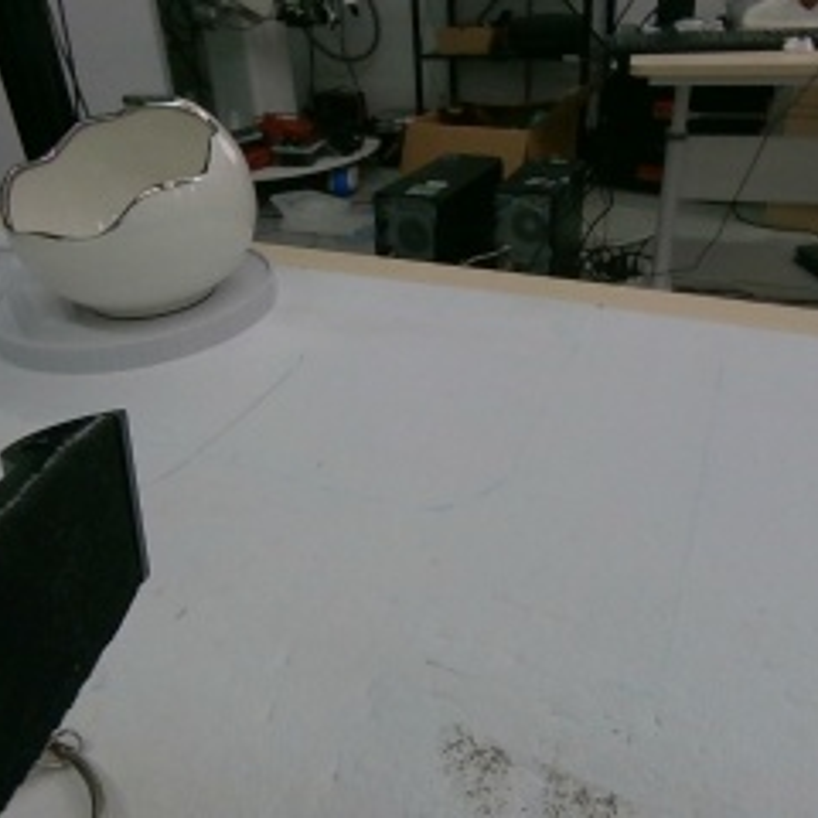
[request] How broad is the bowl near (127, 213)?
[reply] 12.6 centimeters
